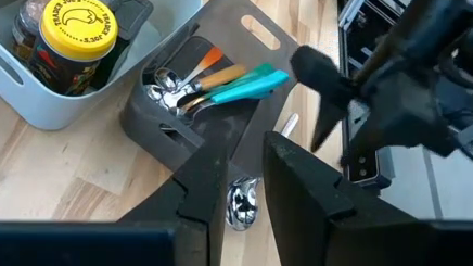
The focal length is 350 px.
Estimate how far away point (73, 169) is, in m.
0.287
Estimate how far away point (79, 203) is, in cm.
27.7
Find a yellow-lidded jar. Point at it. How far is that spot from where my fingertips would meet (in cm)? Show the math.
Where the fingertips would meet: at (246, 146), depth ≈ 11.0 cm
Yellow-lidded jar: at (78, 28), depth ≈ 22.8 cm
Forward = object depth - fingertip depth = 22.8 - 11.0 = 11.8 cm
Right of the fingertips ≈ -9.8 cm
Down from the fingertips ≈ -5.6 cm
Straight-line distance = sqrt(forward^2 + right^2 + down^2) = sqrt(11.8^2 + (-9.8)^2 + (-5.6)^2) = 16.3 cm
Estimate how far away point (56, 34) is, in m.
0.220
